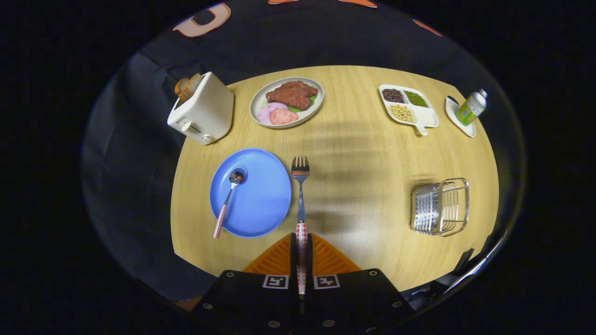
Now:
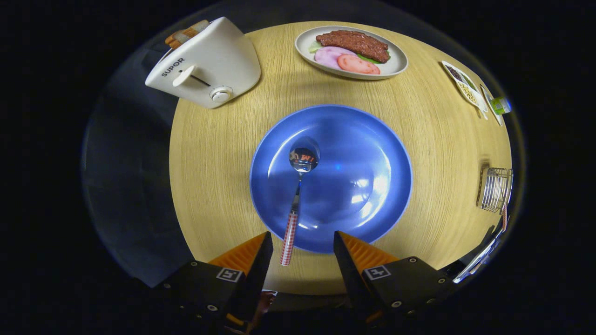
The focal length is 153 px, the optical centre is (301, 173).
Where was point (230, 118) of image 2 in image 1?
[212, 152]
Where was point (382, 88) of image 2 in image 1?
[296, 132]
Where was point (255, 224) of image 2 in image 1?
[212, 217]
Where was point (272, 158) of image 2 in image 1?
[224, 177]
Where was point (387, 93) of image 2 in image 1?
[298, 136]
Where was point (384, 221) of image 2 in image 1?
[277, 221]
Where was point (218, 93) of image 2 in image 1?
[205, 137]
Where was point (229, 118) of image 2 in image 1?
[212, 152]
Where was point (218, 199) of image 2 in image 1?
[197, 200]
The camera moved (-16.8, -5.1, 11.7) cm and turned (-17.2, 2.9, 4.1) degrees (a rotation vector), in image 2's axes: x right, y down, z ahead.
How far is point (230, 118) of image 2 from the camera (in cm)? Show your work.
Same point in image 1: (212, 152)
Lens distortion: too large to triangulate
Depth ≈ 22.9 cm
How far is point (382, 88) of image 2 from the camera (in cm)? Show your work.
Same point in image 1: (296, 132)
Lens distortion: too large to triangulate
Depth ≈ 18.1 cm
